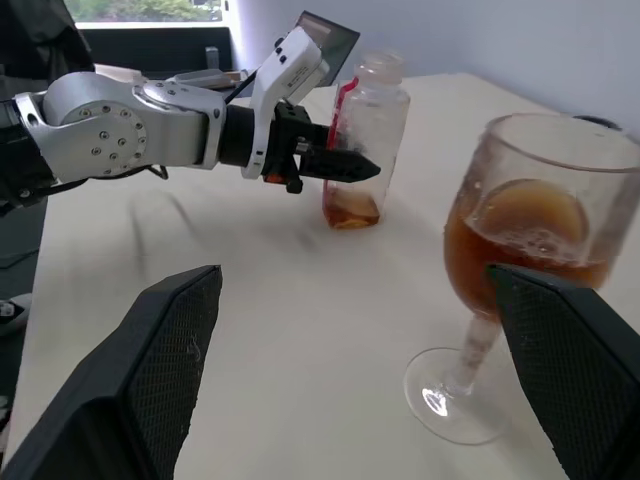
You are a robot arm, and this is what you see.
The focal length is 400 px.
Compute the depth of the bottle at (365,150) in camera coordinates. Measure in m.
0.348 metres
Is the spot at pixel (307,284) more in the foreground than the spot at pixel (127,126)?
nope
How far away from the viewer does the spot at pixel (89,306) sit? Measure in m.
0.306 metres
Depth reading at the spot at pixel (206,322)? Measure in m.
0.092 metres
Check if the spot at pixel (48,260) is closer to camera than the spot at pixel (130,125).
nope
